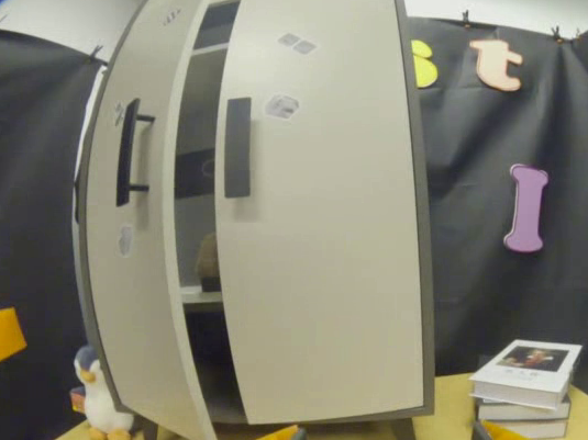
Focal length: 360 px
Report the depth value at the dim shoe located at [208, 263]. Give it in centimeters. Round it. 47 centimeters
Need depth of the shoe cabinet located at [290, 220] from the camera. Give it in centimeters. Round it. 42 centimeters
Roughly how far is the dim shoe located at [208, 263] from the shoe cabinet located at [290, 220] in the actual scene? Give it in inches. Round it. 5 inches
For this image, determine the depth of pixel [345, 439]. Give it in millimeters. 490 millimeters
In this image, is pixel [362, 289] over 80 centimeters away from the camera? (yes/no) no
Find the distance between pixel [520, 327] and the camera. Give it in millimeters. 821 millimeters
